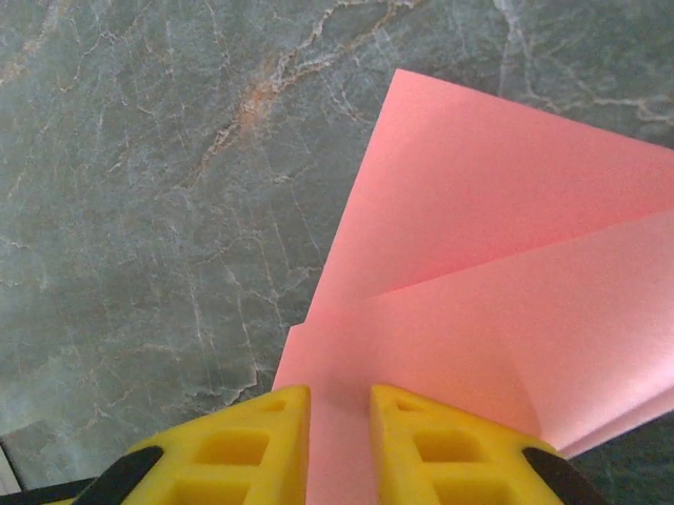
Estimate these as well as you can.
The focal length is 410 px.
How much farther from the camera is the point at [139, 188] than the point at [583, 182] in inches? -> Looks like 2.9 inches.
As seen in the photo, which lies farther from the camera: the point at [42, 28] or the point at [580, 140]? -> The point at [42, 28], by depth.
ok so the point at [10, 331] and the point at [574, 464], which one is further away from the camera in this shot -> The point at [10, 331].
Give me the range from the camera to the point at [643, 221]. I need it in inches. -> Depth: 2.5 inches.
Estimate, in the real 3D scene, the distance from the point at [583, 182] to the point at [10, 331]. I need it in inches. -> Straight line: 11.1 inches.
